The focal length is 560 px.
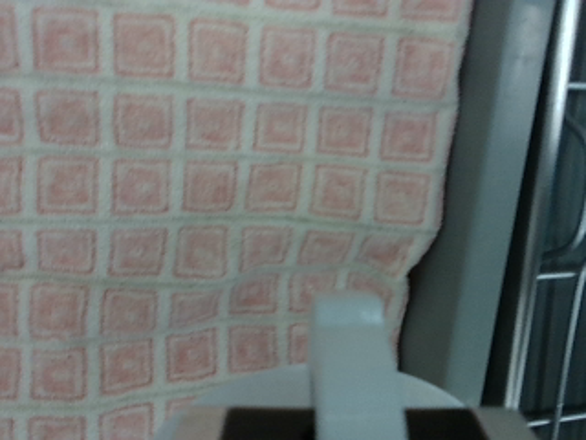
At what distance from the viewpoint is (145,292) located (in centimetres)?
19.0

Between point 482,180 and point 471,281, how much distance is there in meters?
0.035

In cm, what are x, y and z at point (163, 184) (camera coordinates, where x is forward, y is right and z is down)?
(18.6, -4.6, -1.1)

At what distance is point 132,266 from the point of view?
189 mm

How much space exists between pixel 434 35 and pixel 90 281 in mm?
139

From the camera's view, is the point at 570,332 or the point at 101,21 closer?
the point at 101,21

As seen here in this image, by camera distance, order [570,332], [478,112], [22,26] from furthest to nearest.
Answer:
[570,332] > [478,112] > [22,26]

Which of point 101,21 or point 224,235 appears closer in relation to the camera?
point 101,21

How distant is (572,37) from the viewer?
17.6 cm

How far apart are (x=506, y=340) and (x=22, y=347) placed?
166 mm

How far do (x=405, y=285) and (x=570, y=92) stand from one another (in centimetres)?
15.2

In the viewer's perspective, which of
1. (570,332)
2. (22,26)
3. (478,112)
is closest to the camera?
(22,26)

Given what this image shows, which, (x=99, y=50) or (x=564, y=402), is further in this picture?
(x=564, y=402)

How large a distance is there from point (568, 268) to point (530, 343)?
4.6cm

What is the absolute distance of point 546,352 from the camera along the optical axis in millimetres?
313

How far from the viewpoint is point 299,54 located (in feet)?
0.595

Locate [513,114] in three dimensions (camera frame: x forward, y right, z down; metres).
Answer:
(0.179, 0.067, -0.033)

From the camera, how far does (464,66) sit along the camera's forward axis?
0.628ft

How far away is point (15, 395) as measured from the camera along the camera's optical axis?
18.8cm

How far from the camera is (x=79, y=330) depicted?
187 mm

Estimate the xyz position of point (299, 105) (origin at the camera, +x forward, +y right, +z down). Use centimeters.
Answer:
(18.8, -0.1, -3.8)

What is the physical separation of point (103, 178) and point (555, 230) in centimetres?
23.3

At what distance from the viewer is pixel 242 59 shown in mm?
178
